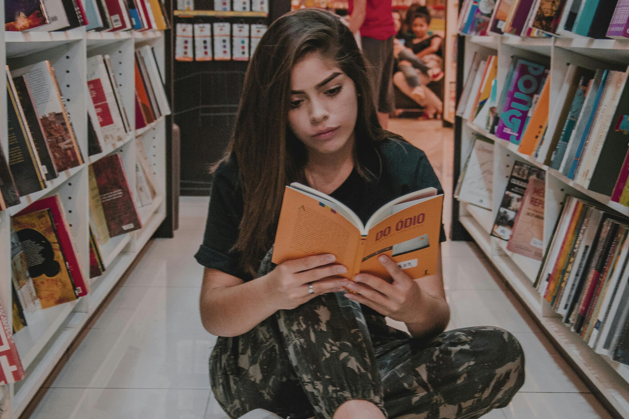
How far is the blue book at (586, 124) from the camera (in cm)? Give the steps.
Opposite edges: (604, 69), (567, 177)
True size ~ 28.8 cm
Size in the image = sqrt((604 - 567)**2 + (177 - 69)**2) = 114 px
Focal length ~ 900 px
Depth = focal length * true size / size in the image = 900 * 28.8 / 114 = 227.4 cm
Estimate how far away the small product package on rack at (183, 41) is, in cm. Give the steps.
Opposite edges: (184, 23), (184, 61)
True size ~ 21.8 cm
Size in the image = 61 - 23 = 38 px
Depth = focal length * true size / size in the image = 900 * 21.8 / 38 = 516.3 cm
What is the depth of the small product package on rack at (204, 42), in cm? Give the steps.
Opposite edges: (202, 23), (203, 60)
True size ~ 21.5 cm
Size in the image = sqrt((203 - 202)**2 + (60 - 23)**2) = 37 px
Depth = focal length * true size / size in the image = 900 * 21.5 / 37 = 523.0 cm
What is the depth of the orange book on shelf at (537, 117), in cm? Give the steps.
Opposite edges: (550, 78), (519, 152)
True size ~ 25.2 cm
Size in the image = sqrt((550 - 519)**2 + (152 - 78)**2) = 80 px
Depth = focal length * true size / size in the image = 900 * 25.2 / 80 = 283.5 cm
